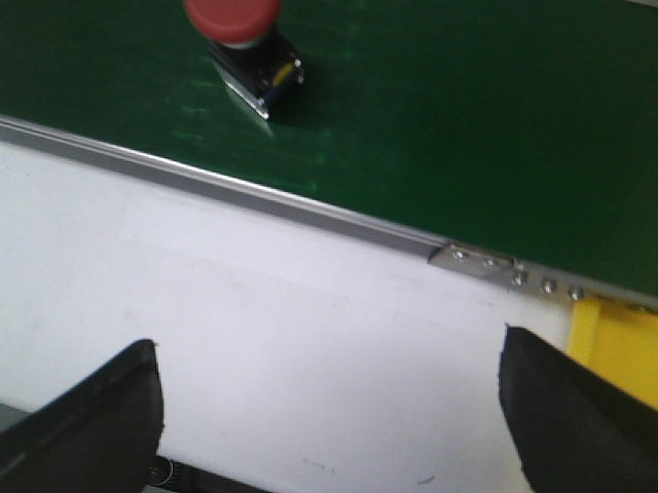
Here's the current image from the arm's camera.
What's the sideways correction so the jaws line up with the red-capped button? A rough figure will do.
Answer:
Left: 4 centimetres.
